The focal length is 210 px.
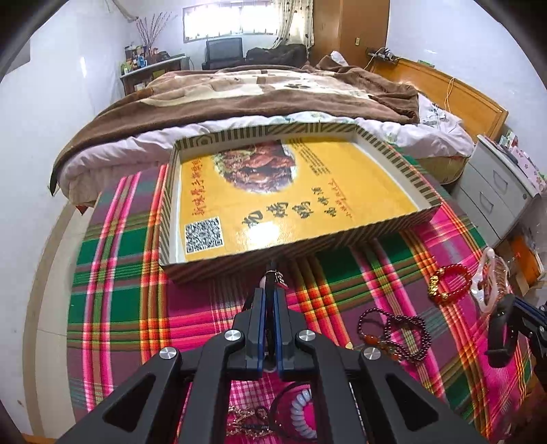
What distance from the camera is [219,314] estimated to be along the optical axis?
161mm

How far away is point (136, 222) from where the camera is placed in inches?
8.66

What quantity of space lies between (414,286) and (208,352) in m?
0.201

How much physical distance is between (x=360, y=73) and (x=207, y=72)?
47.73 inches

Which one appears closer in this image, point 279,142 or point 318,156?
point 318,156

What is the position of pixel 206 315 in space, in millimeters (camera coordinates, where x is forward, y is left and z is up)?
(159, 53, -62)

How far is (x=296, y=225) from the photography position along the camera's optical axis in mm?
216

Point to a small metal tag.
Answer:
(279,277)

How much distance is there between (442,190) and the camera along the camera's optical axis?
285 mm

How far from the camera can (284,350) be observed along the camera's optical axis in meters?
0.071

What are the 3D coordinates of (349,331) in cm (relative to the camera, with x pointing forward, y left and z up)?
(15.2, -6.4, -7.6)

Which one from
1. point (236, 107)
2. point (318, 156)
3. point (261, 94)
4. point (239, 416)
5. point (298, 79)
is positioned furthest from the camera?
point (298, 79)

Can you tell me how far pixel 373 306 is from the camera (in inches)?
6.51

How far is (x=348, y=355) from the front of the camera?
0.230 ft

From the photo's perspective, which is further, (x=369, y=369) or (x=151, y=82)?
(x=151, y=82)

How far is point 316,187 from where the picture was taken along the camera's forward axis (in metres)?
0.253

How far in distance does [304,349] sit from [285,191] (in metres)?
0.201

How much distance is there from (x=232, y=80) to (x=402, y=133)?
0.825 m
